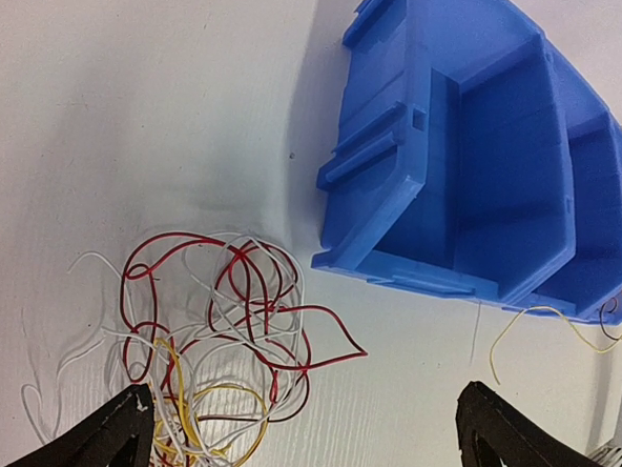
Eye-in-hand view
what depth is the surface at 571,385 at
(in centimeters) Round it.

The surface at 571,385 sits about 38 centimeters away.

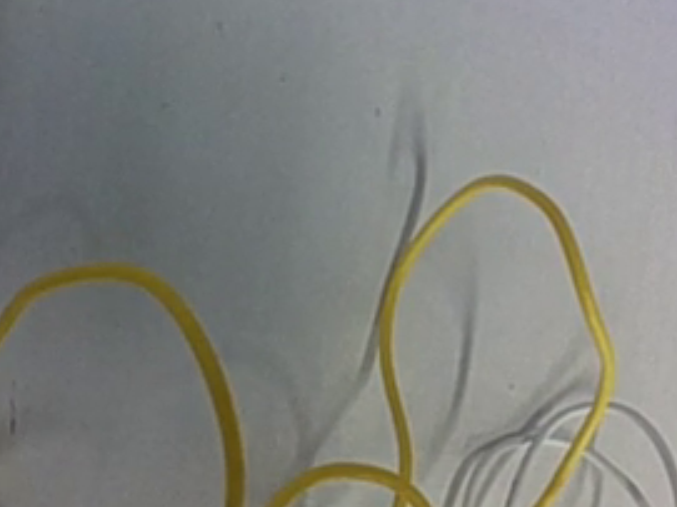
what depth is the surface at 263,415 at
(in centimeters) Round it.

The surface at 263,415 sits about 13 centimeters away.

